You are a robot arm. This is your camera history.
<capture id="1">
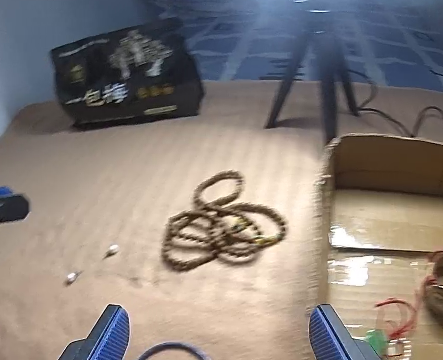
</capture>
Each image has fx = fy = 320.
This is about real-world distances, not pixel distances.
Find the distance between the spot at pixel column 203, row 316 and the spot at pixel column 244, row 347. About 0.044 meters.
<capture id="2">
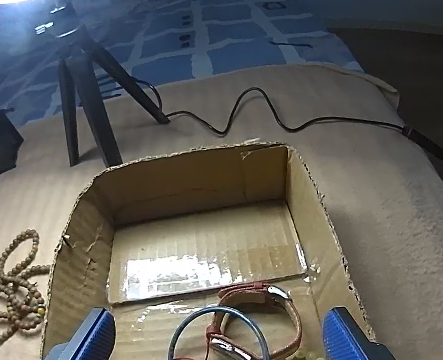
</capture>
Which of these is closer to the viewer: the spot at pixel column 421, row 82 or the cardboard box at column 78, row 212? The cardboard box at column 78, row 212.
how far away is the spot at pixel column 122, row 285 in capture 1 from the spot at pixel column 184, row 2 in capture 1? Looks like 1.028 meters.
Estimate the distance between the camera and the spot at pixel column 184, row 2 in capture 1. Depth: 1.008 meters.
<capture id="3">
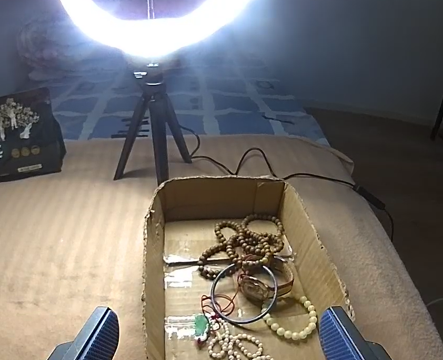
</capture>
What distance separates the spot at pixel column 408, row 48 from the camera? The camera is 1.574 meters from the spot at pixel column 408, row 48.
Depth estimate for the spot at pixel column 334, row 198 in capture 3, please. That's 0.498 meters.
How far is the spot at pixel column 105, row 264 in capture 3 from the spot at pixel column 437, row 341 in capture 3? Straight line: 0.412 meters.
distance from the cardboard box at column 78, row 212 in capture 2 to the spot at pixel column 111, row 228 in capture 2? Best guess: 0.047 meters.
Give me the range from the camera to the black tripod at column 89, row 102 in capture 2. Roughly 0.279 meters.
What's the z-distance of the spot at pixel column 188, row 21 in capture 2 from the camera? Roughly 0.747 meters.
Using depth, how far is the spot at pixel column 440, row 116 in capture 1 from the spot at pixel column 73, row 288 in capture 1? Straight line: 0.524 meters.
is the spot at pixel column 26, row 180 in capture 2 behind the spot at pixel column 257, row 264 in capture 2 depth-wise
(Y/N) Y
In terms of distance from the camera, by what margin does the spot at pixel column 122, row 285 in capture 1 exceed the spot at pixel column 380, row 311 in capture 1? The spot at pixel column 122, row 285 in capture 1 is 0.066 meters farther back.
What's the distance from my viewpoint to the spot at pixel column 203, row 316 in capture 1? It's 0.242 meters away.
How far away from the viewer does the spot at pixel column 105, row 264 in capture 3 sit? The spot at pixel column 105, row 264 in capture 3 sits about 0.358 meters away.
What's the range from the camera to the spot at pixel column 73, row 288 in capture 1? About 0.283 meters.
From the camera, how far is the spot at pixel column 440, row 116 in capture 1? Its depth is about 0.394 meters.
